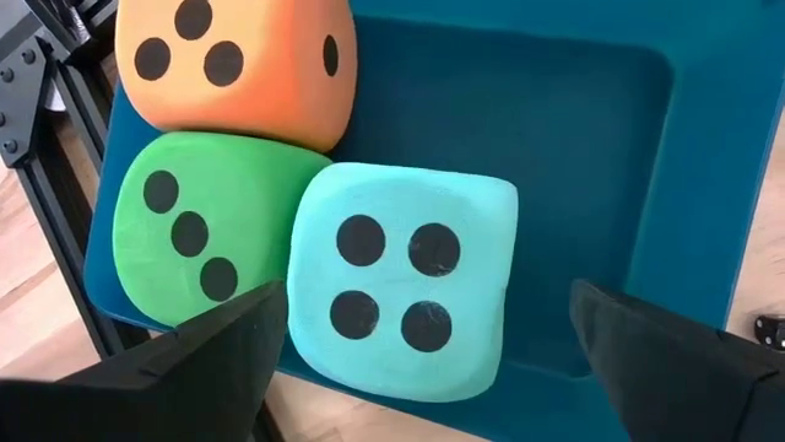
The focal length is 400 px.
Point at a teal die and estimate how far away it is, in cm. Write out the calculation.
Position in the image: (400, 283)
Endpoints: (384, 396), (412, 167)
Size in pixels = sqrt((412 - 384)**2 + (396 - 167)**2) = 231 px
True size ~ 7.6 cm
Distance from the camera = focal length * true size / size in pixels = 400 * 7.6 / 231 = 13.2 cm
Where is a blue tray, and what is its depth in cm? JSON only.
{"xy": [589, 146], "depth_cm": 19.4}
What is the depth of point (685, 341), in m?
0.070
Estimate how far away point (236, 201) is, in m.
0.145
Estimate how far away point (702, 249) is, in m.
0.140
